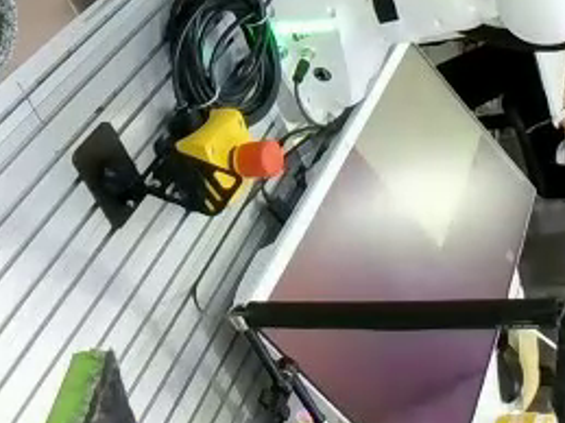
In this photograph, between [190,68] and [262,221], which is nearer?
[190,68]

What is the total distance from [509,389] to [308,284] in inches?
24.63

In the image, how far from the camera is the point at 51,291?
0.639 meters

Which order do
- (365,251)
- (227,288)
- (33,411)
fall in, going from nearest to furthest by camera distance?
(33,411), (227,288), (365,251)

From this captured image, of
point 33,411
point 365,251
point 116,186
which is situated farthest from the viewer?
point 365,251

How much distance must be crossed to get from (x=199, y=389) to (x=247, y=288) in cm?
11.6

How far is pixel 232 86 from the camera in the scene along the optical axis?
33.09 inches

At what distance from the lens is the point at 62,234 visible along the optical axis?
65.6 centimetres

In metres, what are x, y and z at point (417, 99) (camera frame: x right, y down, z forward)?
(0.195, -0.161, 1.121)

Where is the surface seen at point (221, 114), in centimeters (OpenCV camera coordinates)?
(-6.1, -9.6, 78.1)

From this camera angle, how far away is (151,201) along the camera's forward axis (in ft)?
2.477

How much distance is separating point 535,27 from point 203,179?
1.244 ft

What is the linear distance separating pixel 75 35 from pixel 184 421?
1.270ft

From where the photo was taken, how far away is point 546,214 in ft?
12.458

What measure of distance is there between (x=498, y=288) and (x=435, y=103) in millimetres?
293

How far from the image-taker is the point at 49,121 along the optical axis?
64.8 cm

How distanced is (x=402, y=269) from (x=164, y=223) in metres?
0.350

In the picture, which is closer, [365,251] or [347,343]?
[347,343]

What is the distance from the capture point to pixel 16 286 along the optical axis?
607 mm

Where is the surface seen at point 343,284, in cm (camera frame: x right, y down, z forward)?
(7.0, 8.4, 90.2)

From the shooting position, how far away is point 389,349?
2.990 feet

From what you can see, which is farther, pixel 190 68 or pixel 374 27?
pixel 374 27

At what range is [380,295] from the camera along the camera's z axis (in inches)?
37.14
